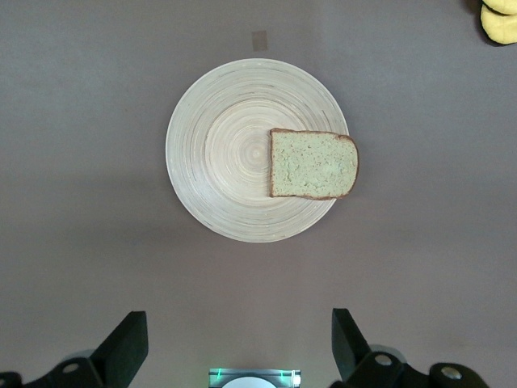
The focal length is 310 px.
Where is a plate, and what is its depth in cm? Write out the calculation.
Location: (223, 119)
Edge pixels: (236, 240), (271, 59)
Span in pixels = √((271 - 236)² + (240 - 59)²) = 184 px
True span ≈ 30.2 cm
Depth = focal length · true span / span in pixels = 310 · 30.2 / 184 = 50.9 cm
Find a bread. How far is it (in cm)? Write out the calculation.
Location: (315, 165)
Edge pixels: (271, 162), (358, 167)
Span in pixels = √((358 - 271)² + (167 - 162)²) = 87 px
True span ≈ 14.1 cm
Depth = focal length · true span / span in pixels = 310 · 14.1 / 87 = 50.2 cm
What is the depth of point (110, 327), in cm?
63.3
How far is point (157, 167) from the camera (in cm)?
55.8
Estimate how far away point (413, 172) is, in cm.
55.6
